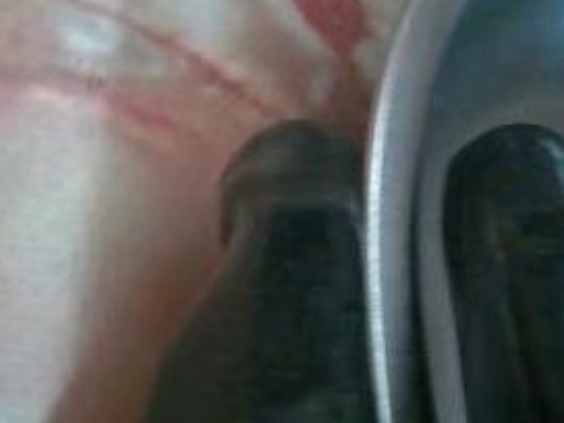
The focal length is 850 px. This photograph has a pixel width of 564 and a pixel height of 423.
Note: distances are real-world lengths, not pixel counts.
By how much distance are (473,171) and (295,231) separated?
0.024 metres

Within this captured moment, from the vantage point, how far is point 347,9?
149mm

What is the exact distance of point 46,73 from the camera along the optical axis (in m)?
0.117

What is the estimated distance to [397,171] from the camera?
89 millimetres

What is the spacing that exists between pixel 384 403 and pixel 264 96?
7.1 centimetres

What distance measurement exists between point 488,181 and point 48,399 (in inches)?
2.19

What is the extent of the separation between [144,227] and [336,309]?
5.2 cm

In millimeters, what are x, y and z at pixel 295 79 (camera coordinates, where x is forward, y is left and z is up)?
(137, -2, 22)

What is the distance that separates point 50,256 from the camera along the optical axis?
10.7 centimetres

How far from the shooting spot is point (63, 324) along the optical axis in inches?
4.11

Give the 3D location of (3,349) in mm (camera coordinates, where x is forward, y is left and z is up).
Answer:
(100, 32, -16)

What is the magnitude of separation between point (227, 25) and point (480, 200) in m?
0.065

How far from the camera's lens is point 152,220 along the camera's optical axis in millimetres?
115

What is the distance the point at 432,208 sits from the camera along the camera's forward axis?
92 millimetres

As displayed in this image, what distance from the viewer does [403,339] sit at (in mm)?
75

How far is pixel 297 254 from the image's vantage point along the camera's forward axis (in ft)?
0.245

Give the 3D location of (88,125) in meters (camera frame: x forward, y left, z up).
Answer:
(0.117, 0.026, 0.012)
